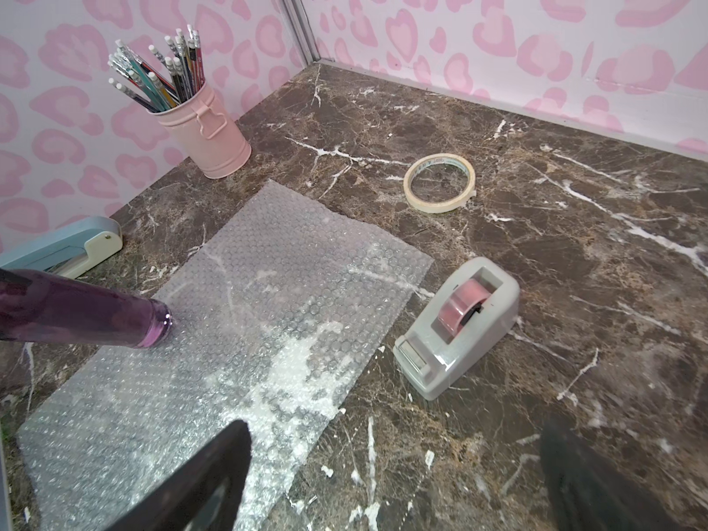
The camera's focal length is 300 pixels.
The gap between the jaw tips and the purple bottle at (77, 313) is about 13 in.
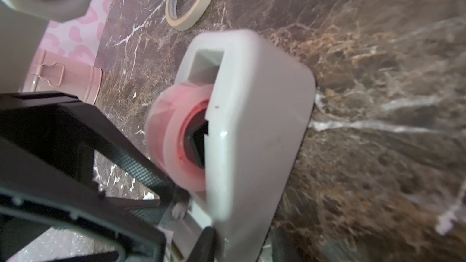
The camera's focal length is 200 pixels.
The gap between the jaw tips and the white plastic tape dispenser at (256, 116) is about 2 in.
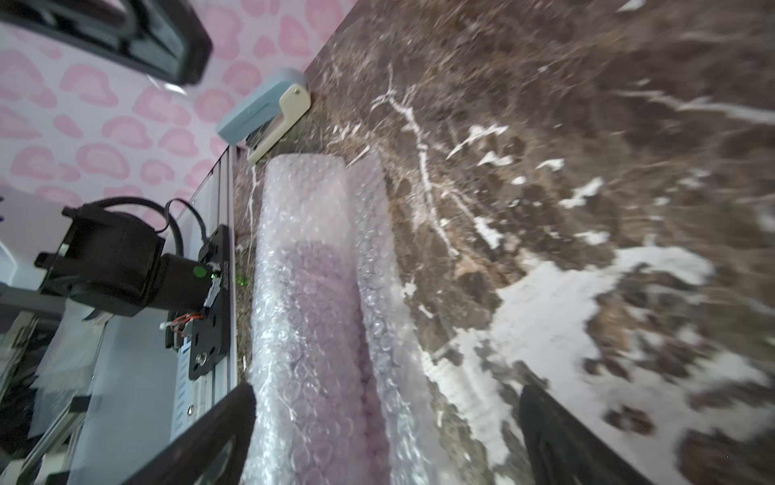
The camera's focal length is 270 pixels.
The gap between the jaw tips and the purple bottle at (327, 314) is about 3 in.
